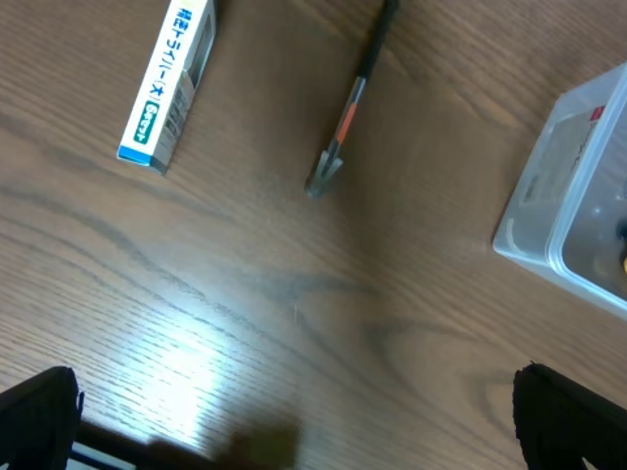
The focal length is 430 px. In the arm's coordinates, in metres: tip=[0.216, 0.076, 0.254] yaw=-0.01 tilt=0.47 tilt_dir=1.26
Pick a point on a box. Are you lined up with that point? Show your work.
Box: at (190, 26)
Spot straight below the gripper: (258, 273)
Gap right in the image ≈ -0.049 m
Gap up in the image ≈ 0.168 m
Image right, in the arm's axes = (cos(yaw), sin(yaw)) = (cos(-0.01), sin(-0.01)) = (1.000, -0.010)
Image up, in the arm's axes = (-sin(yaw), cos(yaw)) = (0.010, 1.000)
Move = gap right × image right + gap up × image up = -0.049 × (1.000, -0.010) + 0.168 × (0.010, 1.000) = (-0.047, 0.168) m
Target = tip + move = (0.216, 0.076) + (-0.047, 0.168) = (0.169, 0.244) m
Distance to move = √((-0.047)² + 0.168²) = 0.174 m
Lined up (within 0.02 m)? 0.174 ≥ 0.02, so no
